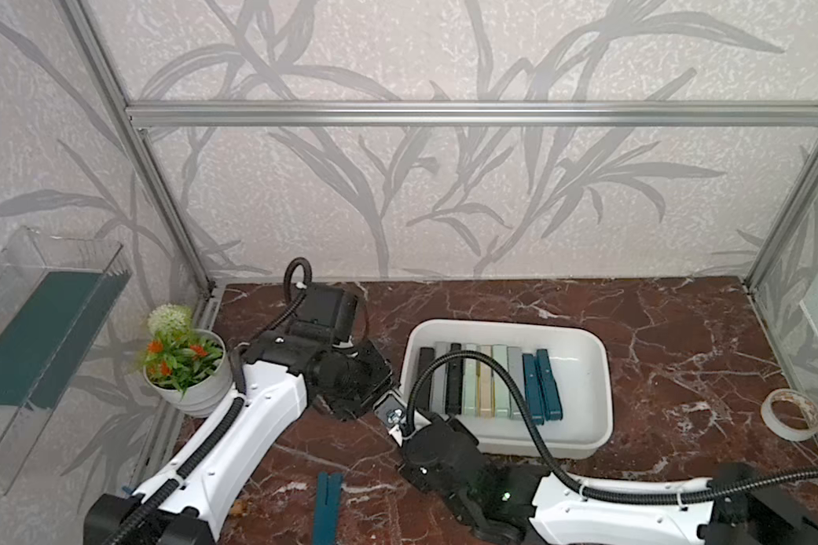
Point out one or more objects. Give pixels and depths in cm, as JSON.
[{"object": "dark teal folded pliers", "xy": [328, 485], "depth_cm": 92.9}, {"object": "clear tape roll", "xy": [790, 432], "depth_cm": 99.5}]
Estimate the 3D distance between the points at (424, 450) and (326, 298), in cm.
20.9
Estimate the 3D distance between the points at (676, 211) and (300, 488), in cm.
87.5
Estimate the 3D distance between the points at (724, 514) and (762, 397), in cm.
63.4
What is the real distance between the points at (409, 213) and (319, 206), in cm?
17.5
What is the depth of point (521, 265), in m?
1.250
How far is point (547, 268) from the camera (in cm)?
126.0
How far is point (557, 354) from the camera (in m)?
1.088
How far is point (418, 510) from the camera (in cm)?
91.6
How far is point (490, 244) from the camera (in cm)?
120.5
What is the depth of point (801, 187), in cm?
106.8
